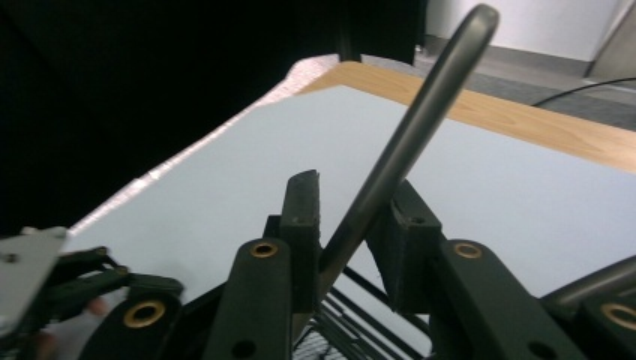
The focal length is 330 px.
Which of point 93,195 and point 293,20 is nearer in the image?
point 93,195

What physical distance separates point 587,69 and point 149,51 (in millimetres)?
1708

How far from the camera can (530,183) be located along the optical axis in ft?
0.959

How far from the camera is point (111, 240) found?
0.331 metres

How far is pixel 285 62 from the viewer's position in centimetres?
143.4

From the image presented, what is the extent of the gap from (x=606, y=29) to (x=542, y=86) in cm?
27.5

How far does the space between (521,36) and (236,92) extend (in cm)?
129.9

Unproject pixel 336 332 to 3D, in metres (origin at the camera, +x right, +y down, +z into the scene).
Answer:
(0.014, 0.108, 0.229)

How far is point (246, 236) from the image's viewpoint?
1.001 ft

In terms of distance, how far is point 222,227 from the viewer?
319 millimetres

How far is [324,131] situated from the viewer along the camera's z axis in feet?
1.305

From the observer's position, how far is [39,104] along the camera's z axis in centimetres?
88.2

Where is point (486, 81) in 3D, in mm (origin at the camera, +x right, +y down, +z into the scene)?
(794, -459, 1522)

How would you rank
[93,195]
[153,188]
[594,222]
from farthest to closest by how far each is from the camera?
[93,195]
[153,188]
[594,222]

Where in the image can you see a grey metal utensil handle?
[419, 113]

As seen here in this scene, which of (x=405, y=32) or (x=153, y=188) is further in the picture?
(x=405, y=32)

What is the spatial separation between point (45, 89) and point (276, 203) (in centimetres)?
92.8

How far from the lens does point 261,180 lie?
1.164 ft
